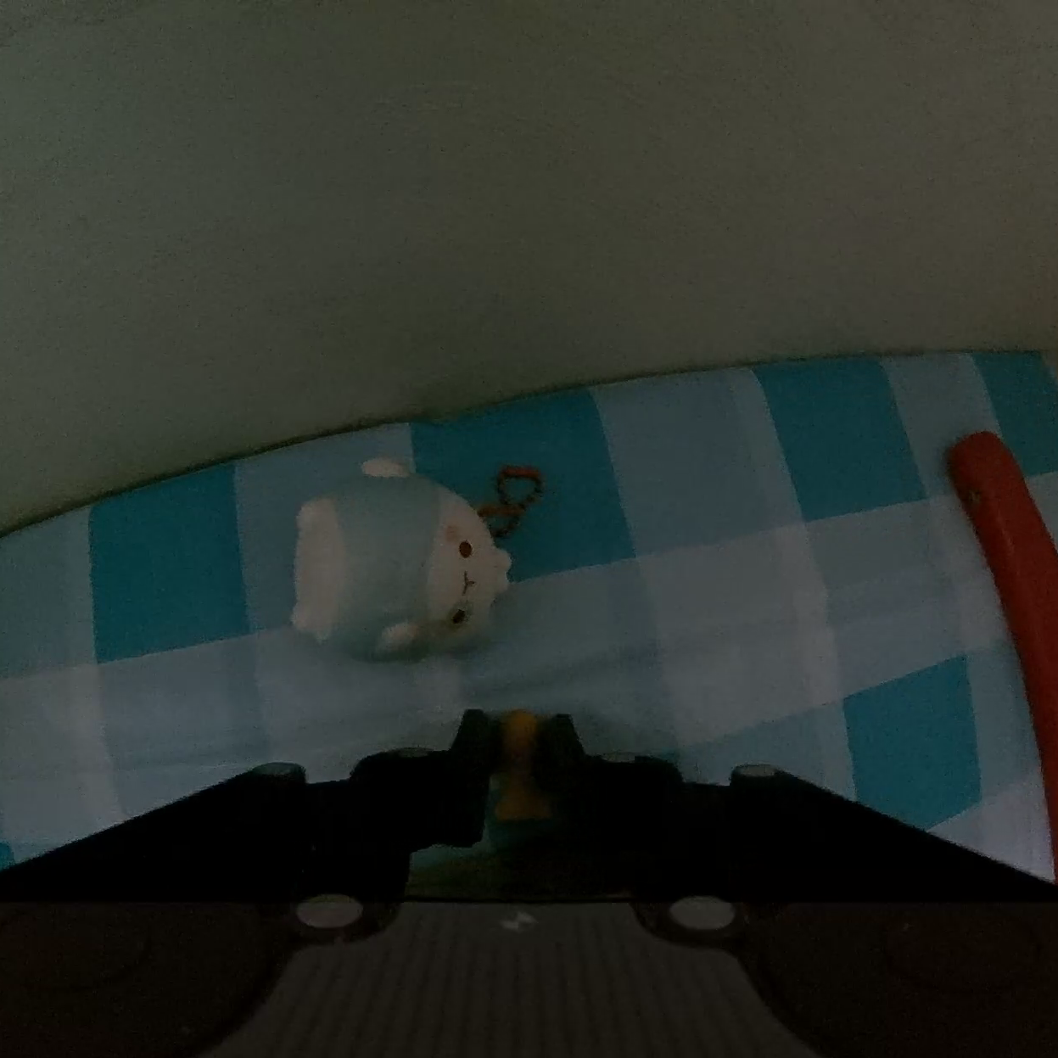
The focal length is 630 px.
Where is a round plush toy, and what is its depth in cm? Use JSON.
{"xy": [400, 572], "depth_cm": 12.6}
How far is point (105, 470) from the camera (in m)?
0.152
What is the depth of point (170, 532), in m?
0.165
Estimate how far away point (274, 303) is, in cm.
10.9
